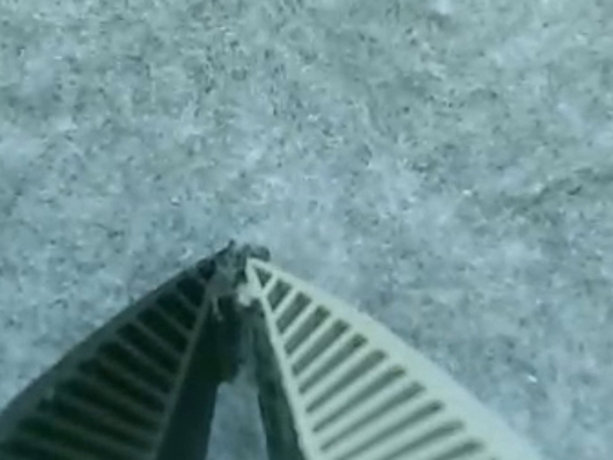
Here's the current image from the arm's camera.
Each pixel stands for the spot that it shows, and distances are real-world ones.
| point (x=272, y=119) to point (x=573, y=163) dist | 2.0in |
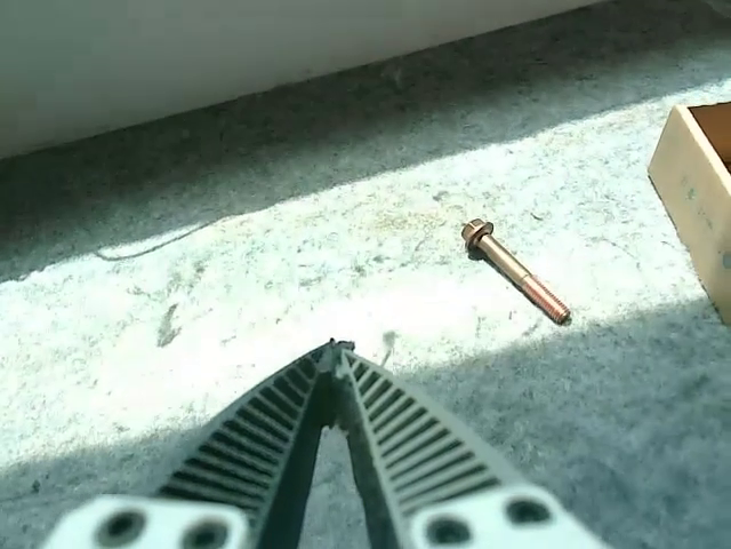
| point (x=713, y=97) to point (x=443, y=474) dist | 15.2in |
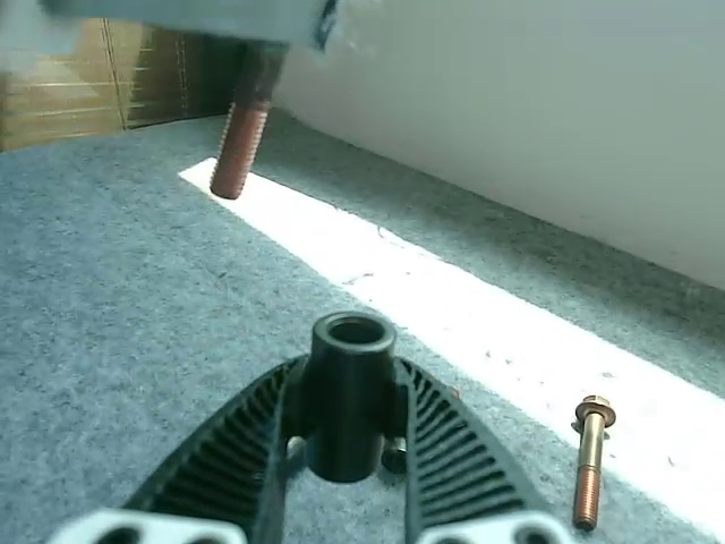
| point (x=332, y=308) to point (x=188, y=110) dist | 19.5in |
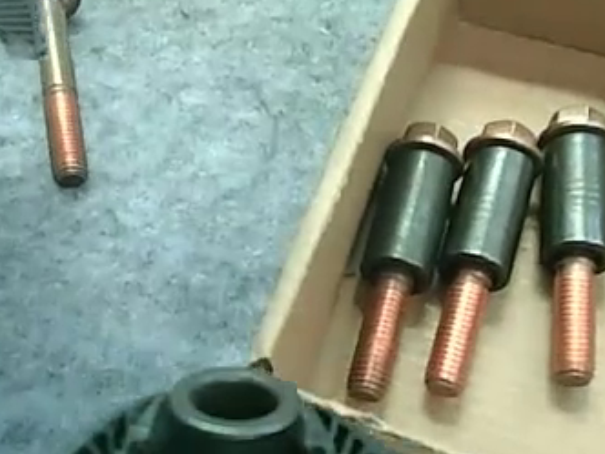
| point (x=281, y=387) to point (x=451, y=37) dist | 6.5in |
